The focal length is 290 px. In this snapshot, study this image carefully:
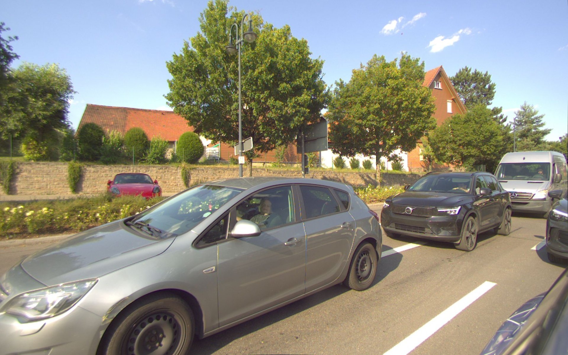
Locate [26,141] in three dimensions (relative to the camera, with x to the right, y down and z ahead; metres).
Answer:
(-16.22, -2.01, 18.77)

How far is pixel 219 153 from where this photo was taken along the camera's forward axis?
85.4 feet

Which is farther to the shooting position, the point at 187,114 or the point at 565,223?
the point at 187,114

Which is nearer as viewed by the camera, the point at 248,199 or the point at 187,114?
the point at 248,199

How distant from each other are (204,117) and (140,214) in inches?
389

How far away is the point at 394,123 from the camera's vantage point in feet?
58.8

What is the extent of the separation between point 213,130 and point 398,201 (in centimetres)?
952

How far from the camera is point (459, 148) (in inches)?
920

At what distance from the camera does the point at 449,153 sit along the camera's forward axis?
24.5m

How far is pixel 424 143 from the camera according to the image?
1385 inches

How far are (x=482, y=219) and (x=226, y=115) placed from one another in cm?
1221

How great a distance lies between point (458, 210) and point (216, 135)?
34.7ft

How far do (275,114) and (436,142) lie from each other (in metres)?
18.5

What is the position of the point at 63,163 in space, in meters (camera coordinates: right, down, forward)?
(-13.51, -0.66, 18.31)

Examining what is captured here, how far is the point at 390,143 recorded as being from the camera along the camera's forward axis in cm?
1782

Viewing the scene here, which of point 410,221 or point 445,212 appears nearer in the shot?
point 445,212

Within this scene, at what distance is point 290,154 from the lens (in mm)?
28637

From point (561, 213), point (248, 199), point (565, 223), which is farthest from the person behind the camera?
point (561, 213)

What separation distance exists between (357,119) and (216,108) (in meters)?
8.13

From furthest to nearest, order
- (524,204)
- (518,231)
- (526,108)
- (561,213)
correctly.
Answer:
(526,108) > (524,204) > (518,231) > (561,213)

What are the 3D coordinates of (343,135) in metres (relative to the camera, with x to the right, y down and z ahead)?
(3.90, -2.32, 18.19)

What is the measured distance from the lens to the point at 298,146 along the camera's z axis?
16.0 m

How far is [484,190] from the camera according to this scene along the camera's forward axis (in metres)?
6.48
